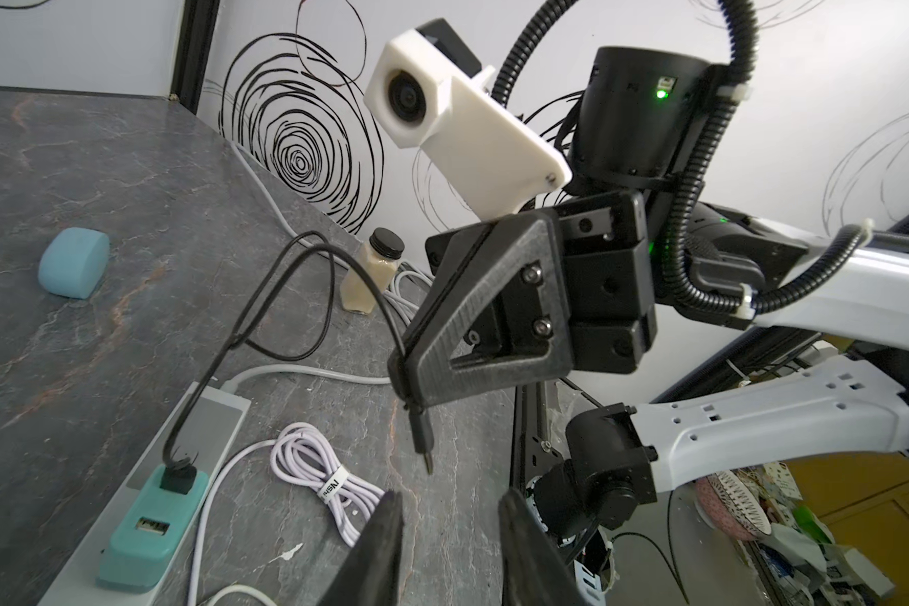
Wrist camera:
Would a small rightward shift of the gripper, as seen by the wrist camera, take it toward or away from the teal USB adapter?
Answer:
away from
From which side should air be blown at the teal USB adapter to move it toward the photo's middle, right or left?
Answer:
left
